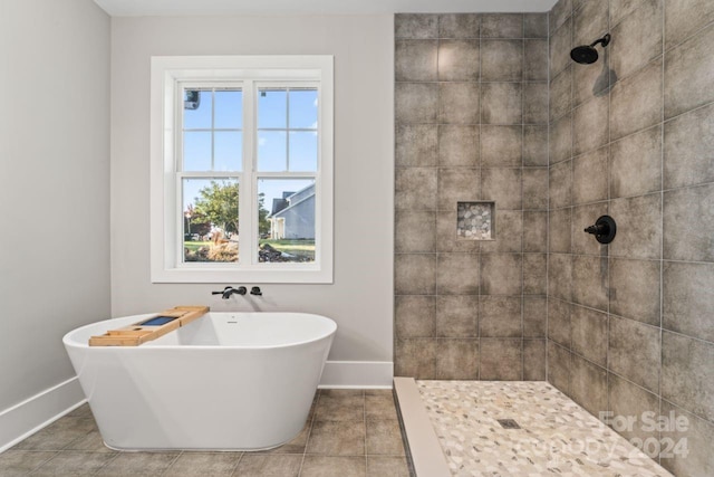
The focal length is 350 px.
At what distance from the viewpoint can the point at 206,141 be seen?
111 inches

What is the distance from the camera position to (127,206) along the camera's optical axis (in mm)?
2637

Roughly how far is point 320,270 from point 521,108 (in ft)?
6.15

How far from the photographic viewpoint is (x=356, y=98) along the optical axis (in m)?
2.58

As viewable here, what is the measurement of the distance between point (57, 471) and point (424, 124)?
2.84 metres

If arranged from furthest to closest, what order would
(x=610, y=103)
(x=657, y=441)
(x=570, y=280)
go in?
1. (x=570, y=280)
2. (x=610, y=103)
3. (x=657, y=441)

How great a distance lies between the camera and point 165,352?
167cm

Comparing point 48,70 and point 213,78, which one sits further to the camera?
point 213,78

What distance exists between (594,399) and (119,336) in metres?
2.58

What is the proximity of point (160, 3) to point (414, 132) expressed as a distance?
6.58ft

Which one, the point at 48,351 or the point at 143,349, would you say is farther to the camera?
the point at 48,351

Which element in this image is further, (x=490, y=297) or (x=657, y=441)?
(x=490, y=297)

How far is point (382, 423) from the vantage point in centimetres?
208

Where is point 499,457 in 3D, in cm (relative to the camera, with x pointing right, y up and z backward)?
(67, -102, -165)

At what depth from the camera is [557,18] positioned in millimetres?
2439

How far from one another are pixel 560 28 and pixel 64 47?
3.25 metres

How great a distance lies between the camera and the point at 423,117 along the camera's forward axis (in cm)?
255

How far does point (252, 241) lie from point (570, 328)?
7.56 feet

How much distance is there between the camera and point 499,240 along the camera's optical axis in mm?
2553

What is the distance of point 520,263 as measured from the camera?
2.55m

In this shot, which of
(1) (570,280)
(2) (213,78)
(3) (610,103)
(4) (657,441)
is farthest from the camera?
(2) (213,78)

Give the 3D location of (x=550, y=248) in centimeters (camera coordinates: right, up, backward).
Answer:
(138, -7, -251)

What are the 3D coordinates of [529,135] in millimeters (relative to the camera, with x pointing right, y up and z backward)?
(1245, 742, -2543)
